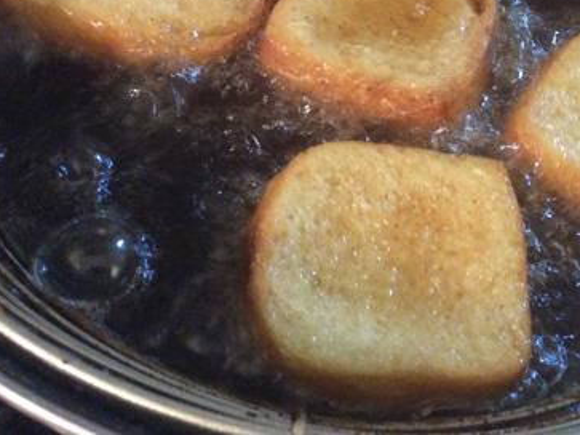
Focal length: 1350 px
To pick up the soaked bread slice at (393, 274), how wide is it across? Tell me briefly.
Around 9.1 centimeters across.
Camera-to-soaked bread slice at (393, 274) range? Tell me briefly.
Around 46.4 centimeters.
